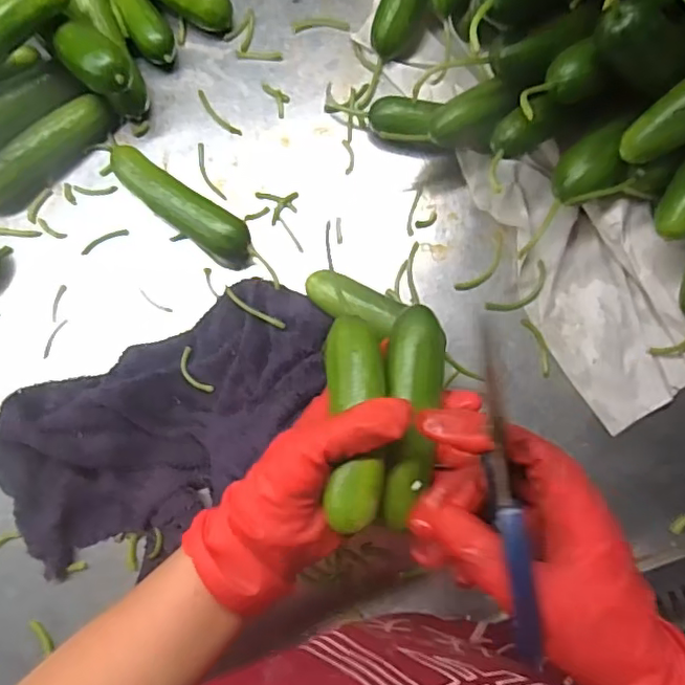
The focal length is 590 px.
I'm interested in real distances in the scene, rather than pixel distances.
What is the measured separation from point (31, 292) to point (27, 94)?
5.72 inches

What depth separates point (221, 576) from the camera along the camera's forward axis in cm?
30.5

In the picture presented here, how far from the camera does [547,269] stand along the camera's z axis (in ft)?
1.495

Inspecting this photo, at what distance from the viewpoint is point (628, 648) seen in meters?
0.254

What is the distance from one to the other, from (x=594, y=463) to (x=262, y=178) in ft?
1.067

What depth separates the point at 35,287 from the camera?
45.3 centimetres

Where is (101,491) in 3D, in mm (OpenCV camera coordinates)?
(-175, 108, 413)

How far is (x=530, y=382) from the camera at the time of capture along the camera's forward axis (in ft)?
1.464

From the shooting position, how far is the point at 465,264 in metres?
0.462

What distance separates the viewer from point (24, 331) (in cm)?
44.6

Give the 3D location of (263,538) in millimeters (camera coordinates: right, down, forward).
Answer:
(-43, 107, 315)

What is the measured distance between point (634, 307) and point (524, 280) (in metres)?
0.078

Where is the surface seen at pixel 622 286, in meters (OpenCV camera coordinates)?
(0.200, -0.039, 0.448)

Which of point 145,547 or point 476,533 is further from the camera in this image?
point 145,547

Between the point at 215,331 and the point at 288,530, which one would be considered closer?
the point at 288,530

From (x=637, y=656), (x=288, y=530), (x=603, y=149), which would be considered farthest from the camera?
(x=603, y=149)

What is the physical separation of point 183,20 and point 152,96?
66mm

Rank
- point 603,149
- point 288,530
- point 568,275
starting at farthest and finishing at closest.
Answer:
1. point 568,275
2. point 603,149
3. point 288,530

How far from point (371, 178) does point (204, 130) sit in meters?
0.138

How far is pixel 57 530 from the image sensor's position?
0.413 m

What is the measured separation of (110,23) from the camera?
45.3 cm

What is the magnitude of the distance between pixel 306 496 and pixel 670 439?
28.0cm
